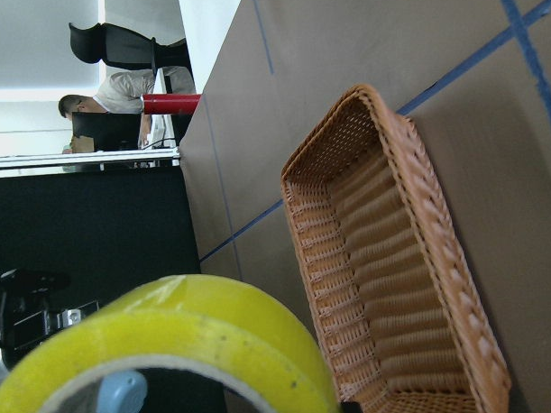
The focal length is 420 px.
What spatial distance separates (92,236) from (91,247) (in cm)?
3.4

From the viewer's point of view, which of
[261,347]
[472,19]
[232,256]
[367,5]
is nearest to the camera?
[261,347]

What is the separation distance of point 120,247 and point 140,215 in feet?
0.392

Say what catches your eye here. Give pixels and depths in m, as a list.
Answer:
- tape (172,338): 0.105 m
- basket (397,284): 0.473 m

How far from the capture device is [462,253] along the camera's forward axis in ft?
1.249

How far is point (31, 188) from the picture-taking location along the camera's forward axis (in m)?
1.290

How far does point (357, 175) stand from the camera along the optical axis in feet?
1.688

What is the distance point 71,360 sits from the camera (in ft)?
0.348

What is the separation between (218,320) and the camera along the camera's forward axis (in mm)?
106

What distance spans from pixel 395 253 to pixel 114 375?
15.89 inches

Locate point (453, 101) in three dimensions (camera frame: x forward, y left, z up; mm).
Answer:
(379, -163, 96)

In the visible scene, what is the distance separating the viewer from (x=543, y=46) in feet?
0.984

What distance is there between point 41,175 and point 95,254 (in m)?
0.300

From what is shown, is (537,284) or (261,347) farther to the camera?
(537,284)

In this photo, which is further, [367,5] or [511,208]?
[367,5]

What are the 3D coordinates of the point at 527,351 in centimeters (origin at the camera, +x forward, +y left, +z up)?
(33.9, -20.6, -11.9)

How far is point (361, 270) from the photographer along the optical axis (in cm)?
53.2

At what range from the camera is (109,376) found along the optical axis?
10.7cm
